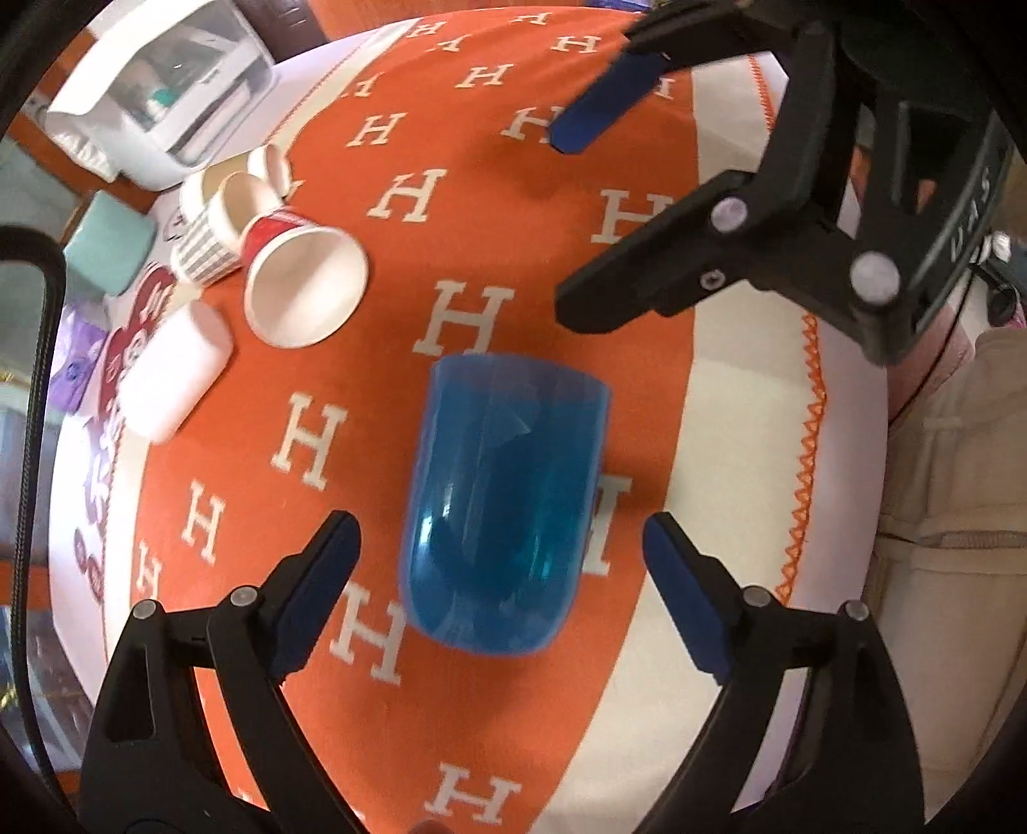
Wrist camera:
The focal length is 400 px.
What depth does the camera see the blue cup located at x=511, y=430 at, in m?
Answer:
roughly 0.121 meters
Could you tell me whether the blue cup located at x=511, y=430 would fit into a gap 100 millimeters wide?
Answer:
yes
